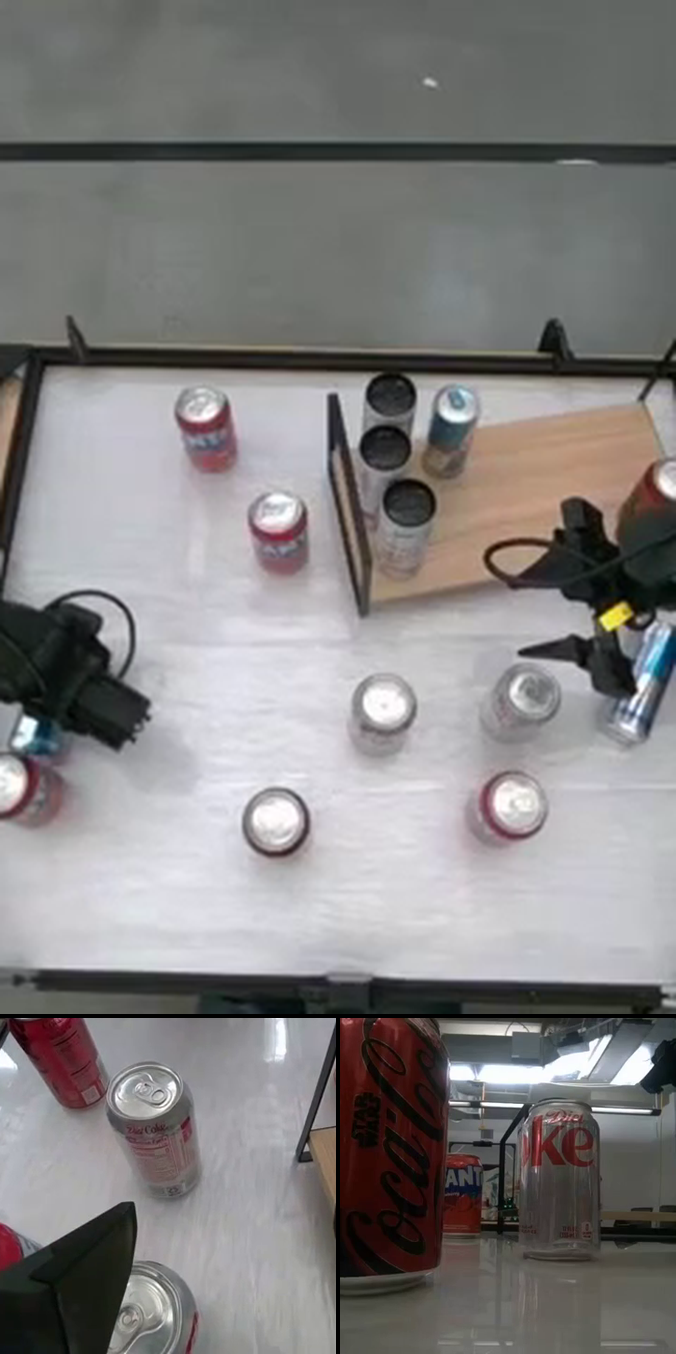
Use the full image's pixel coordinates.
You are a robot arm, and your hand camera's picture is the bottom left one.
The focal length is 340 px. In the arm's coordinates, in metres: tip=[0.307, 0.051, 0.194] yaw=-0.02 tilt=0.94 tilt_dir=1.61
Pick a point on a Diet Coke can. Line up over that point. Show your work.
Diet Coke can: pixel (150, 1130)
Going straight down, the gripper lands at: (236, 1320)
Gap right in the picture ≈ -0.053 m
Gap up in the picture ≈ 0.101 m
Picture right, in the arm's axes = (cos(yaw), sin(yaw)) = (cos(-0.02), sin(-0.02)) = (1.000, -0.020)
Picture up, in the arm's axes = (-sin(yaw), cos(yaw)) = (0.020, 1.000)
Move = gap right * picture right + gap up * picture up = -0.053 * (1.000, -0.020) + 0.101 * (0.020, 1.000) = (-0.051, 0.102) m
Goal = tip + move = (0.307, 0.051) + (-0.051, 0.102) = (0.256, 0.153) m
Distance to move = sqrt((-0.051)^2 + 0.102^2) = 0.114 m
Lined up to begin with (within 0.02 m)? 0.114 >= 0.02, so no
